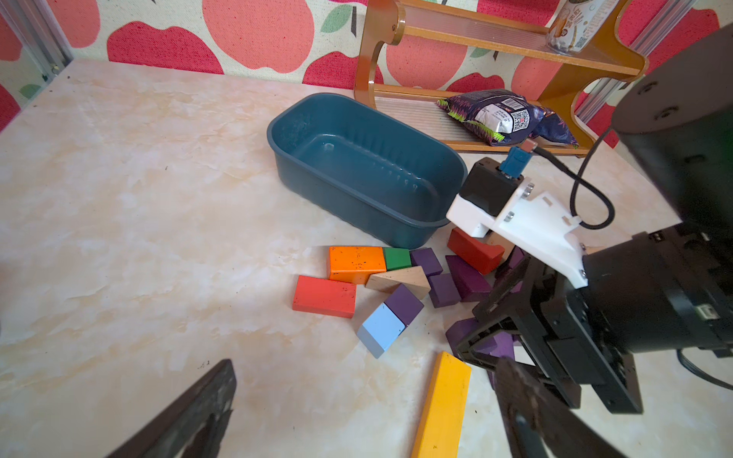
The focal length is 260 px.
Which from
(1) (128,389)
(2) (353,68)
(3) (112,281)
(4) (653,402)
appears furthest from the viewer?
(2) (353,68)

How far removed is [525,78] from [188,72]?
0.747 m

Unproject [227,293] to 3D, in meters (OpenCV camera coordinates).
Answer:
(-0.130, 0.063, 0.249)

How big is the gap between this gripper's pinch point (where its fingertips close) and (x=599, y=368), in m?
0.123

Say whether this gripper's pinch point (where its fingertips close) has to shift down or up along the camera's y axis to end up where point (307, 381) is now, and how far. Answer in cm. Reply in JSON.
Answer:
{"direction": "down", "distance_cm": 7.6}

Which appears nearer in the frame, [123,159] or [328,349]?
[328,349]

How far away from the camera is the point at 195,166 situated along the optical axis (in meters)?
0.331

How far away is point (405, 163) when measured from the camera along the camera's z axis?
39.8cm

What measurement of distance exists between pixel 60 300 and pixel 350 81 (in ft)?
1.787

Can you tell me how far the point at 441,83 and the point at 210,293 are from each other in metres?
0.620

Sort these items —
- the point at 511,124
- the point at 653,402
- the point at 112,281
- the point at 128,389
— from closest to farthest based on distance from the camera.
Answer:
the point at 128,389, the point at 112,281, the point at 653,402, the point at 511,124

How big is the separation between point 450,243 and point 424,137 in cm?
14.5

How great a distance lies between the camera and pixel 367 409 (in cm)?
21.7

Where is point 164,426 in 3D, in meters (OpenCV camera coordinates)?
(-0.050, 0.049, 0.065)

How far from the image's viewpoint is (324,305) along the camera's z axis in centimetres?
24.6

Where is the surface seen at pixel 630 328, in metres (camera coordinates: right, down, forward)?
(0.135, 0.049, 0.129)

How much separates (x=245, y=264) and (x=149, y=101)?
0.315m

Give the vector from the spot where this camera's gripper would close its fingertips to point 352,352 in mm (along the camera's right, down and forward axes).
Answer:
(-9, 63, 146)

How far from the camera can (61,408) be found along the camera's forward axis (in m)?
0.180

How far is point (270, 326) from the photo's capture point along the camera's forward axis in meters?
0.239

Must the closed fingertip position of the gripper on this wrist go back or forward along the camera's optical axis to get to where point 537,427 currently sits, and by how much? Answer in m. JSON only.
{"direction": "back", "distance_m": 0.022}

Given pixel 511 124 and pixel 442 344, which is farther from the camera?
pixel 511 124

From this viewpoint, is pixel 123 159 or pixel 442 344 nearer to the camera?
pixel 442 344

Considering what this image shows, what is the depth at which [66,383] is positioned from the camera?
0.618 feet

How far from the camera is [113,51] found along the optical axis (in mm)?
443

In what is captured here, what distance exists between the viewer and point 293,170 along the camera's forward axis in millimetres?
298

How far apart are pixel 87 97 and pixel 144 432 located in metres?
0.502
